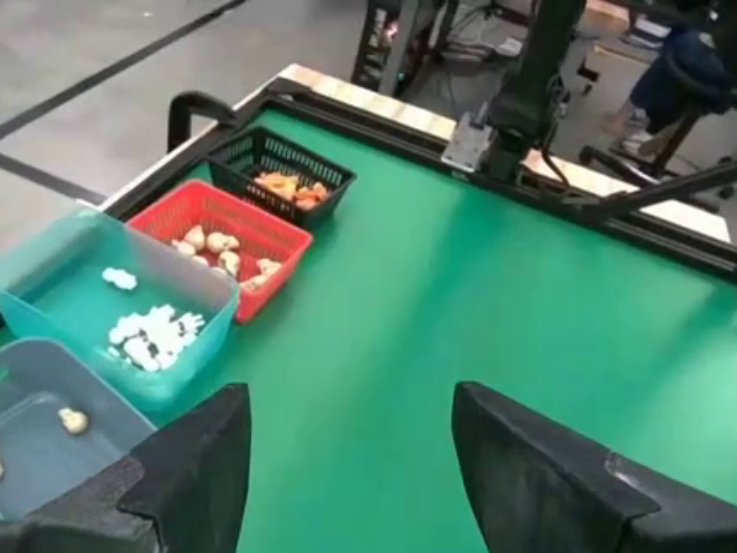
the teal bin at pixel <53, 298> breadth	19cm
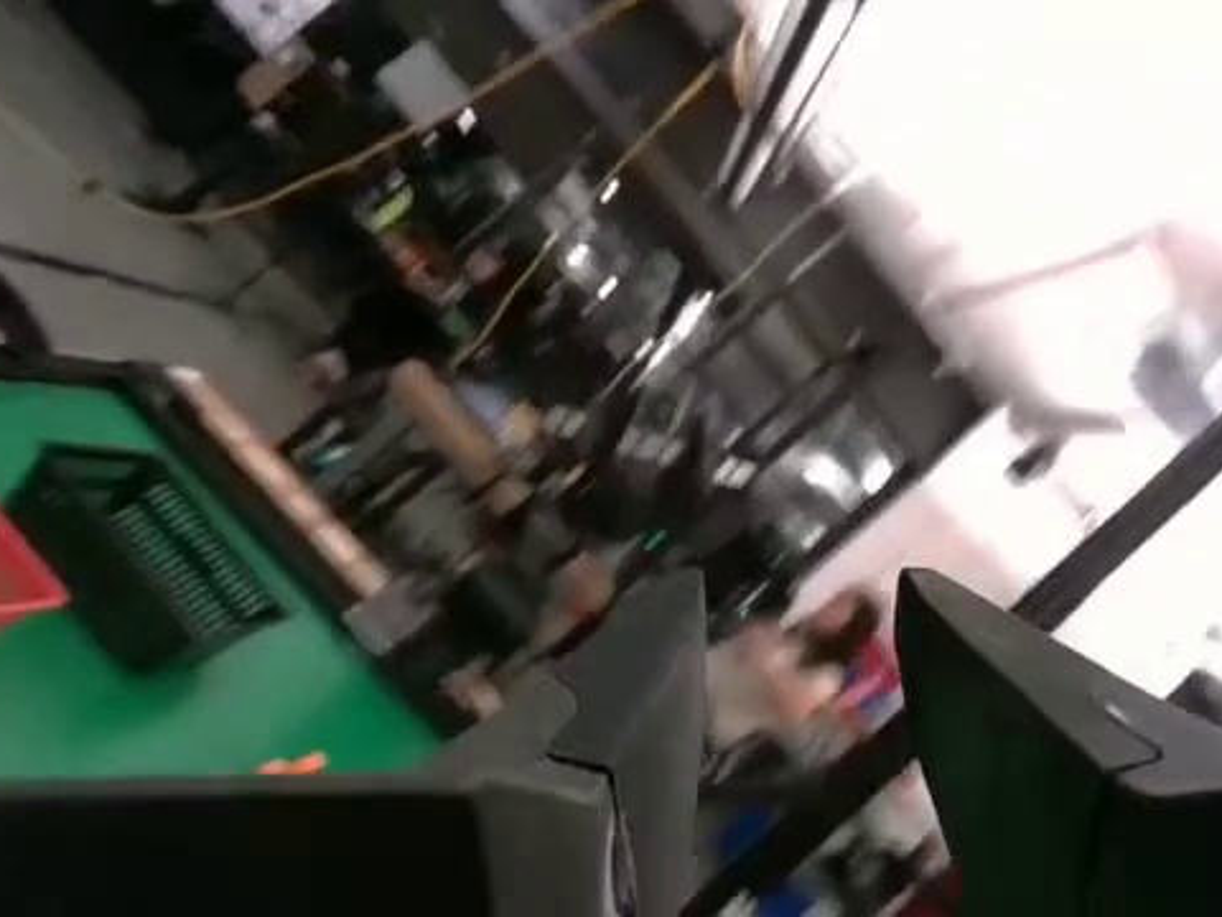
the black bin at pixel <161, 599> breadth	15cm
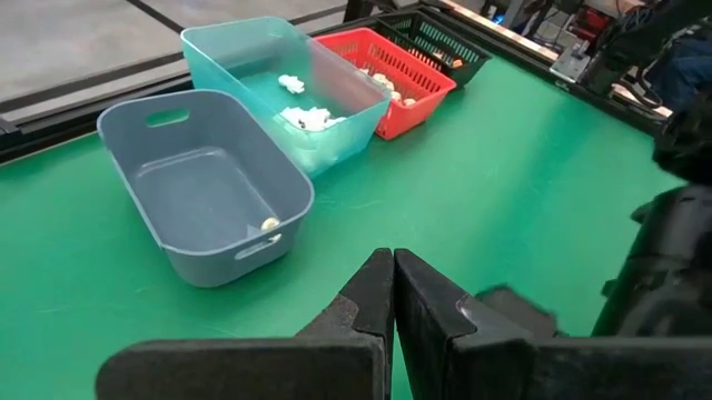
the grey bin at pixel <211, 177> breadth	11cm
